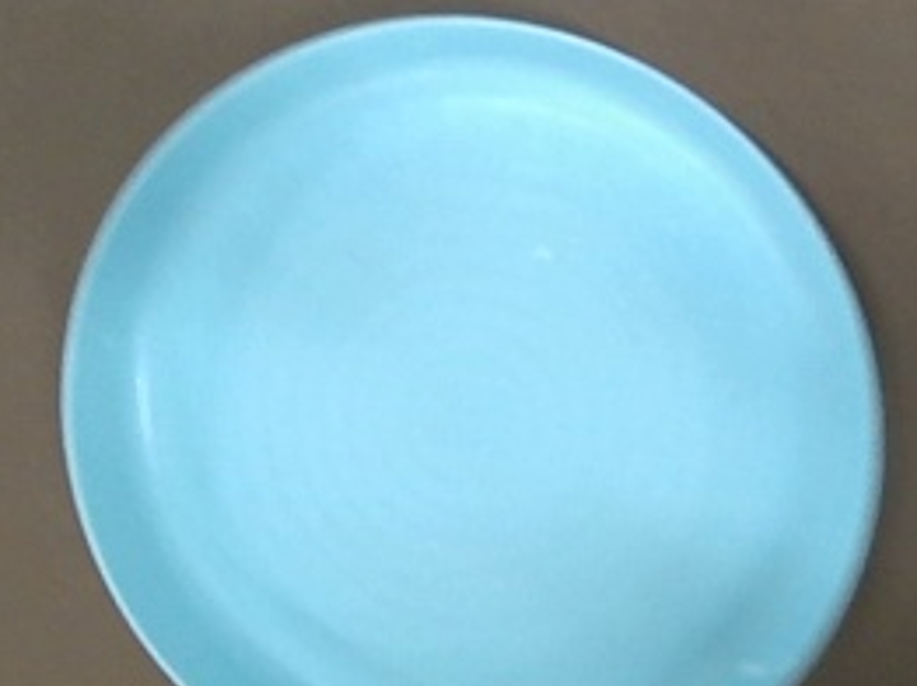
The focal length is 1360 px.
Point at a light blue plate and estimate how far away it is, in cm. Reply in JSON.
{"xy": [467, 390], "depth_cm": 31.4}
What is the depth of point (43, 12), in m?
0.319
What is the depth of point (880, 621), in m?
0.316
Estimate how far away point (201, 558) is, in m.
0.331
